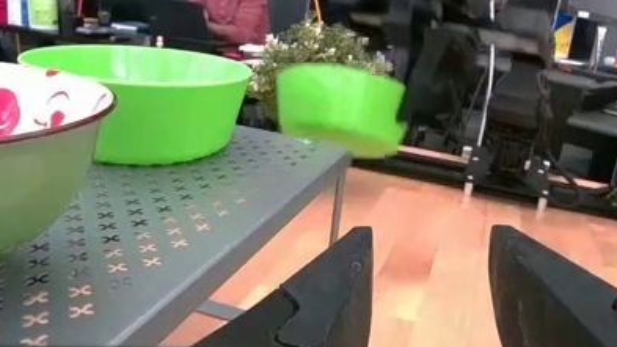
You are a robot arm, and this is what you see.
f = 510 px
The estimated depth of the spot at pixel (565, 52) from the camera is 125.8 centimeters.
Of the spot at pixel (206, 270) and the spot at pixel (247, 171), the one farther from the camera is the spot at pixel (247, 171).
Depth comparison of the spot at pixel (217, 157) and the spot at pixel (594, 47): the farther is the spot at pixel (594, 47).
